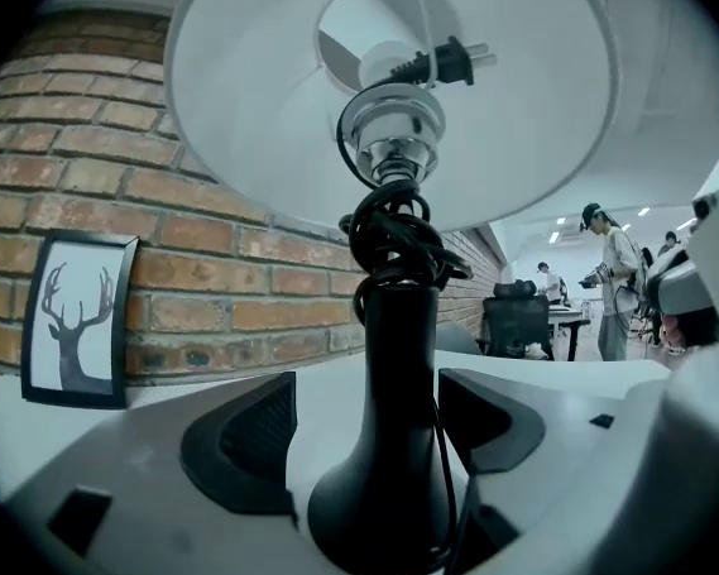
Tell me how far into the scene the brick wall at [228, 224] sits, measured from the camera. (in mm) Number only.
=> 255
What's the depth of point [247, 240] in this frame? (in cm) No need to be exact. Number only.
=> 28
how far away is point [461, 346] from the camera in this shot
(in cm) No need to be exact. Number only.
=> 66
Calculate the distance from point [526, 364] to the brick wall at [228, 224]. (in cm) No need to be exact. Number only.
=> 57
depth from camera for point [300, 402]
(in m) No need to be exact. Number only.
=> 0.23
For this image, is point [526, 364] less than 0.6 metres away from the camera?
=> yes
